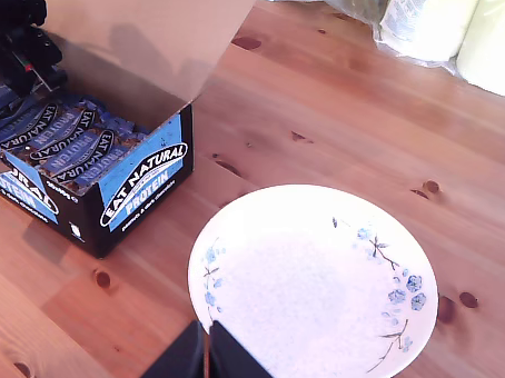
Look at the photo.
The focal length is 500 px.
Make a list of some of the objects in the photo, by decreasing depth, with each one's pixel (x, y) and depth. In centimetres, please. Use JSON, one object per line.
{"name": "blue snack bar", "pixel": [88, 113], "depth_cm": 55.4}
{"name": "blue snack bar", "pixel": [96, 142], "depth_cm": 52.4}
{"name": "blue snack bar", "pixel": [85, 180], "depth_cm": 48.8}

